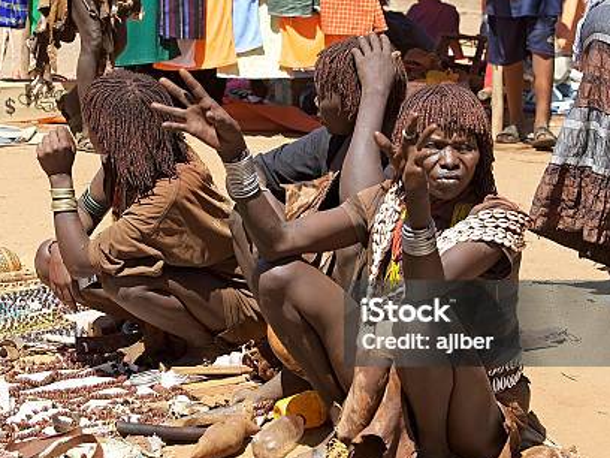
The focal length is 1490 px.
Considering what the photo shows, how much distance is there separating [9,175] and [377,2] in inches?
118

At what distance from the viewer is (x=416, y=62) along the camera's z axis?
11.2 m

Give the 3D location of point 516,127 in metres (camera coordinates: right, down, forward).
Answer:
(1.47, -0.70, 10.40)

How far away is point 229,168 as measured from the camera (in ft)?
13.6

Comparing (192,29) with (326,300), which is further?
(192,29)

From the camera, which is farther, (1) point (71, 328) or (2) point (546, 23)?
(2) point (546, 23)

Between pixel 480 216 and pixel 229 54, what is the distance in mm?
6610

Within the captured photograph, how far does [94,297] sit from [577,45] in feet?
8.34

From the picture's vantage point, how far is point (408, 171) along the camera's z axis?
3.58 meters

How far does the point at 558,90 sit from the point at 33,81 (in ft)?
14.2

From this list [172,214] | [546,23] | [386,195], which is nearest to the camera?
[386,195]

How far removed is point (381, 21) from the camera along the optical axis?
10.6 metres

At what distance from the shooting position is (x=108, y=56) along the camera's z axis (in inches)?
373

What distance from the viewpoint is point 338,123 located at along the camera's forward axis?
4.86 m

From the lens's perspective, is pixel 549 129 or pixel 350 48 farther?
pixel 549 129

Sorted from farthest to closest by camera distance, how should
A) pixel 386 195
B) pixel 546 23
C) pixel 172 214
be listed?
pixel 546 23 > pixel 172 214 > pixel 386 195

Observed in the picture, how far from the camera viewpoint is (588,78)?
6386mm

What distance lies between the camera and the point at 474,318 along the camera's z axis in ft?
13.2

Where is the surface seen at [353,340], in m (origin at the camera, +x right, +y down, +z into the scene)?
(0.14, 0.32, 4.30)

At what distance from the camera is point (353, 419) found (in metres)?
4.15

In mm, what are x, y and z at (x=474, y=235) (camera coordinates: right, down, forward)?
(447, 18, 3946)

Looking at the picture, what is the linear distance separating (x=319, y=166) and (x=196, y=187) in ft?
1.49

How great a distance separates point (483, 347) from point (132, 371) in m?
1.75
